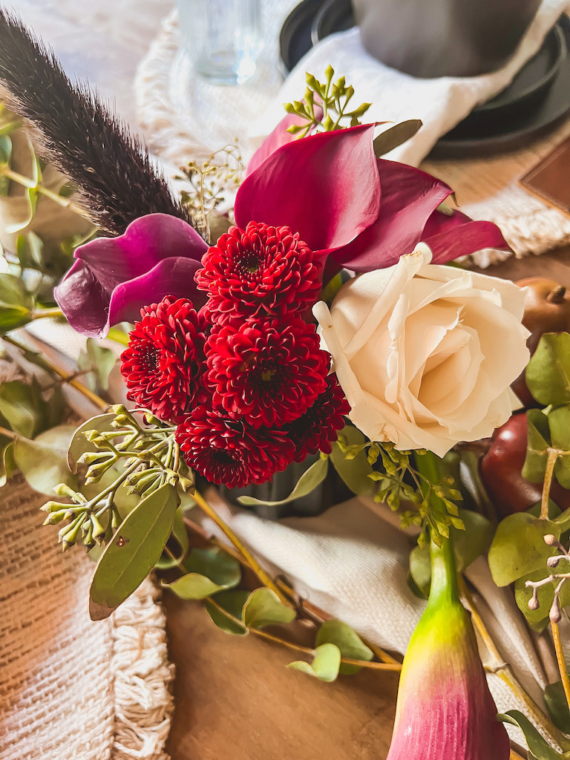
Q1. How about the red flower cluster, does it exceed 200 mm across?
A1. No

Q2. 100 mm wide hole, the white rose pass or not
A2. Yes

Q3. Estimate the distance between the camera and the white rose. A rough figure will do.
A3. About 304 mm from the camera.

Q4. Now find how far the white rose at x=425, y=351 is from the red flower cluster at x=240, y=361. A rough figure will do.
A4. They're about 65 mm apart.

